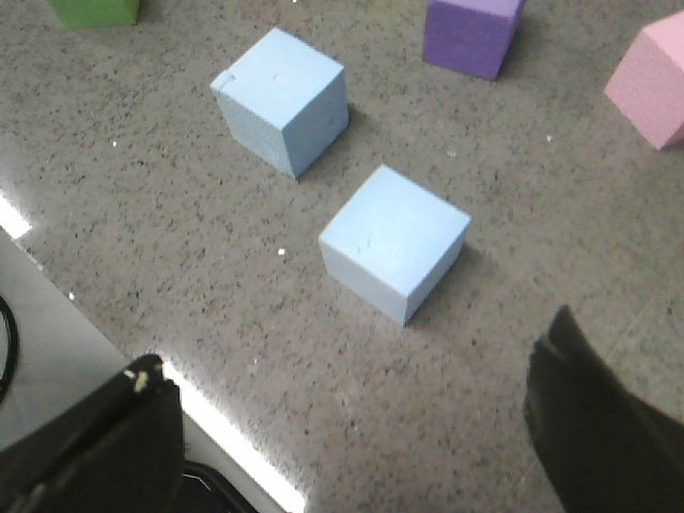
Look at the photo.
1. hmm, the block at pixel (392,241)... left of my hand or right?
right
2. How far laterally do the gripper fingers have to travel to be aligned with the green cube at pixel (100,18)?
left by 19.8 cm
3. Per the end effector's camera, does it need to go up or down to point at the green cube at pixel (100,18)?
up
